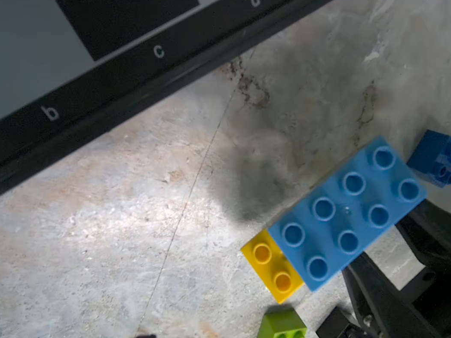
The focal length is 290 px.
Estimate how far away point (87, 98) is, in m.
0.10
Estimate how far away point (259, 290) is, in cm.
22.1
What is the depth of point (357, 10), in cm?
16.8
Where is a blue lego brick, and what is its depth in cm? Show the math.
Location: (339, 219)
Edges: (289, 261), (405, 164)
Size in the image = sqrt((405 - 289)^2 + (261 - 164)^2) = 151 px
True size: about 7.1 cm
Depth = focal length * true size / size in the image = 290 * 7.1 / 151 = 13.6 cm
